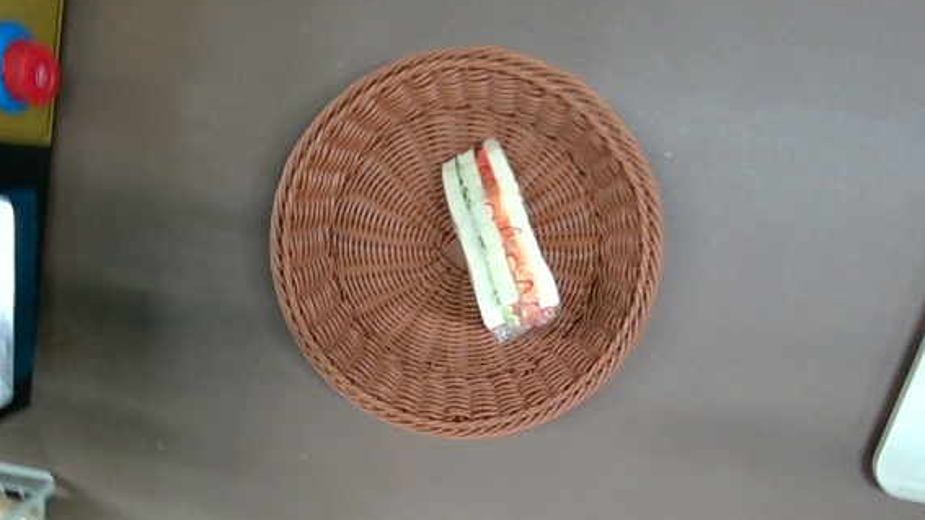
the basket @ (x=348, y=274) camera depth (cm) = 53
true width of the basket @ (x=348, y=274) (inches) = 12
